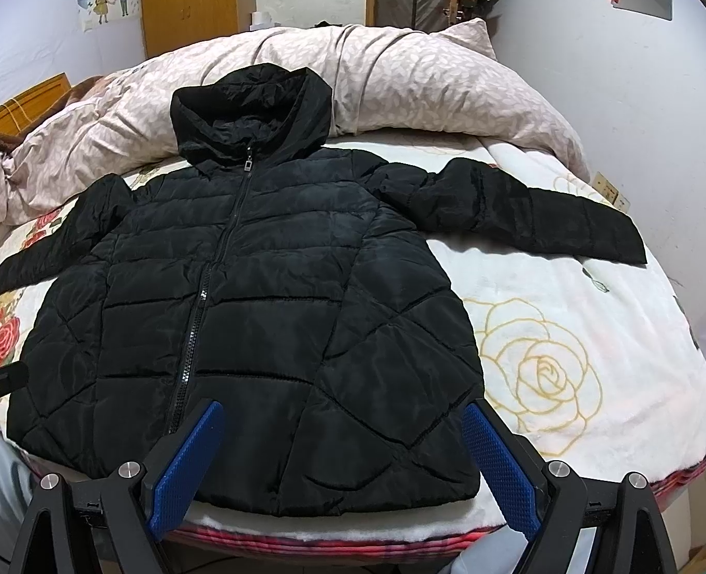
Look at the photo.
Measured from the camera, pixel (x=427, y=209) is 378 millimetres away.
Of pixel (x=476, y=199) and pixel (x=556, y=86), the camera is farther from pixel (x=556, y=86).
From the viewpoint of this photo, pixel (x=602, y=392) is 232 millimetres away.
